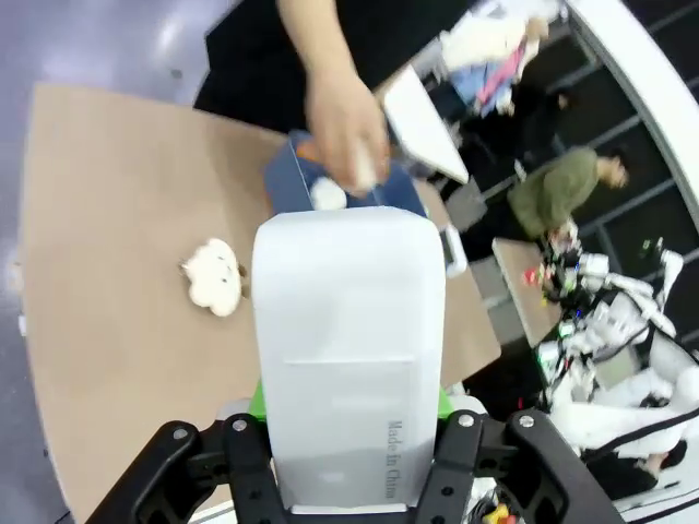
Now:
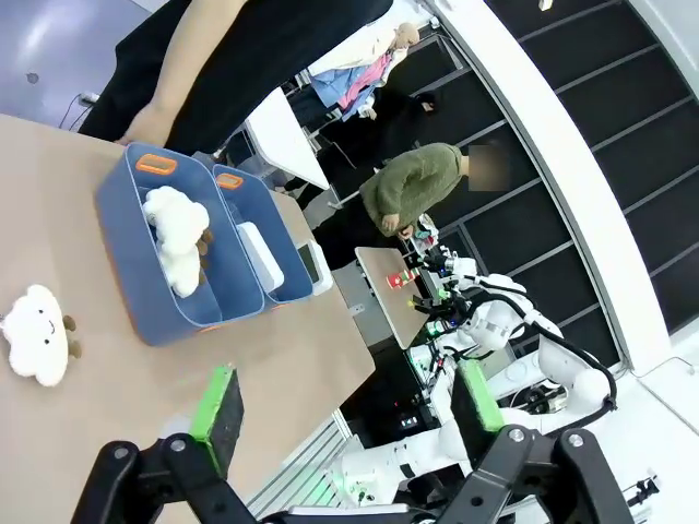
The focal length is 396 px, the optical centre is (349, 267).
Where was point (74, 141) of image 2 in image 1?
[241, 129]
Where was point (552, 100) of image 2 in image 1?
[684, 94]
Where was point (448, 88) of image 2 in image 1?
[582, 84]
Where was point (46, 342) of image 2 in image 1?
[224, 281]
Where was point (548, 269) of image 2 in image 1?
[680, 274]
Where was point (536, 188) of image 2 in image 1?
[670, 189]
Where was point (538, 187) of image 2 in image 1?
[672, 188]
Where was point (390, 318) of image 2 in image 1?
[522, 315]
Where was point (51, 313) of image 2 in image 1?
[230, 261]
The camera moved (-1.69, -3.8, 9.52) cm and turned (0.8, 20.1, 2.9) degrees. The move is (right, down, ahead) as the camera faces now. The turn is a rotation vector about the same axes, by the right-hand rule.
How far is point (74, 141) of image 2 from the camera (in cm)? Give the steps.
In image 1: (241, 129)
Lens distortion: too large to triangulate
Depth ≈ 48.0 cm
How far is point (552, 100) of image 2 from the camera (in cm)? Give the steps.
In image 1: (684, 94)
Lens distortion: too large to triangulate
Depth ≈ 363.0 cm
